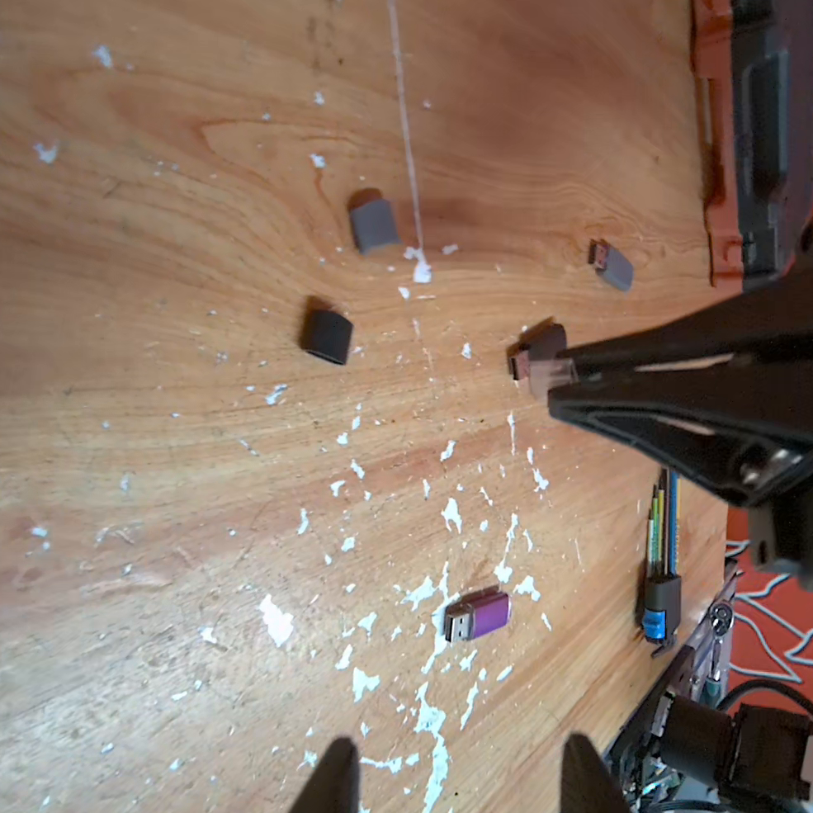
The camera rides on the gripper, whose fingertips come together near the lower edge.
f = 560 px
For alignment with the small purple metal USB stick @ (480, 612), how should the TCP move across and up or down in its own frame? 1.1 centimetres right, then 10.8 centimetres down
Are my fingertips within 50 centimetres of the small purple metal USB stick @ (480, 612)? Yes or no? yes
